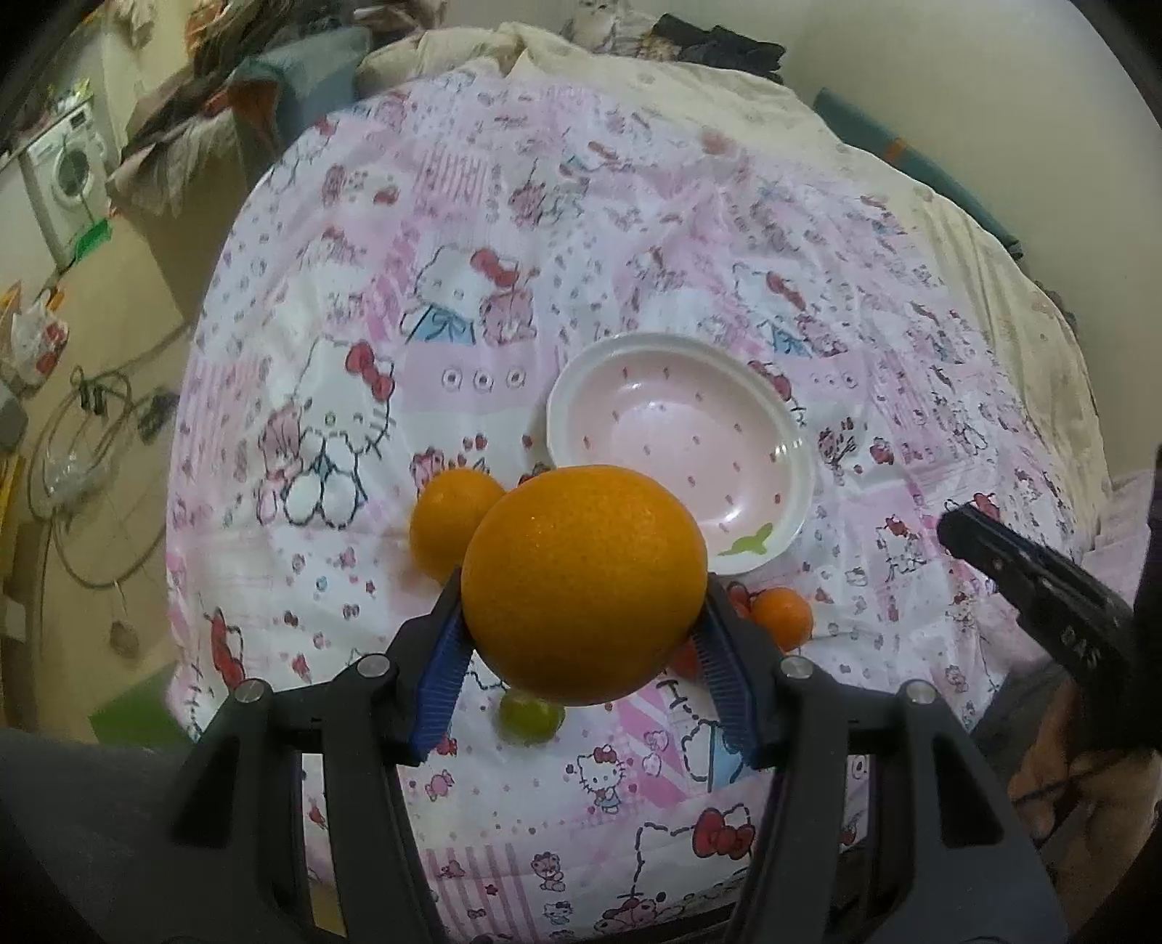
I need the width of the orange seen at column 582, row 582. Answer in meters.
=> 0.052 meters
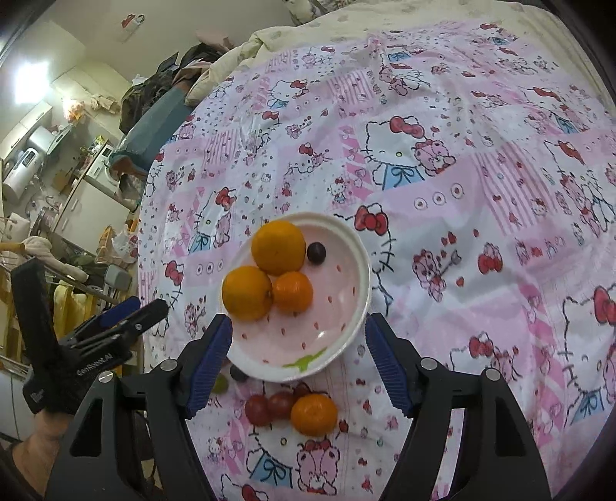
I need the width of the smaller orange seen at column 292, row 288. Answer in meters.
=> 0.041 meters
